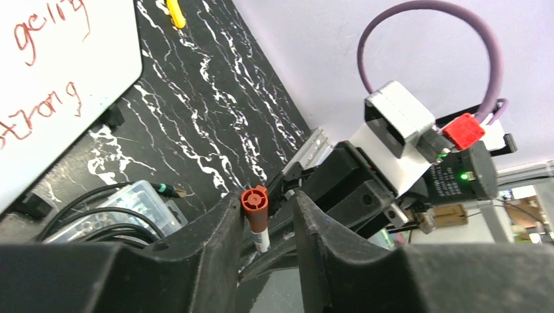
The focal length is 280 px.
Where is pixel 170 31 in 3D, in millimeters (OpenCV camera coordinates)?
(-196, -248, 543)

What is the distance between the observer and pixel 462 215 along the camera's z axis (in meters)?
2.750

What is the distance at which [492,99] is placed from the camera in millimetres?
183

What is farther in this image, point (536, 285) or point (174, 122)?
point (174, 122)

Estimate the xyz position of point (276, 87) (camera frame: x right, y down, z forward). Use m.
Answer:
(0.011, -0.192, 0.752)

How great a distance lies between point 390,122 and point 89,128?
38.1 centimetres

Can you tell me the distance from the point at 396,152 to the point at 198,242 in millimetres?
170

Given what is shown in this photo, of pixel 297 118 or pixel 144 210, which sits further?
pixel 297 118

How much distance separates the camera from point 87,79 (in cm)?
32.6

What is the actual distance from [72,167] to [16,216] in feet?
0.252

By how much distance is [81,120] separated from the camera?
0.341m

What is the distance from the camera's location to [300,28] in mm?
714

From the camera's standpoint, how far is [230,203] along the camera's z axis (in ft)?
0.377

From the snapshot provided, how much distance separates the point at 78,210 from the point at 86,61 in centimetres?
17.8

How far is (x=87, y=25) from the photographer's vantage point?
0.973 ft

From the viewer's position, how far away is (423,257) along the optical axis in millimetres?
33

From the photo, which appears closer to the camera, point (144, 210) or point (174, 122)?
point (144, 210)

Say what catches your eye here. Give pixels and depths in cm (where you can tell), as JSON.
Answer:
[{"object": "clear plastic box", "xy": [135, 197]}, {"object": "board", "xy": [59, 72], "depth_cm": 28.3}]
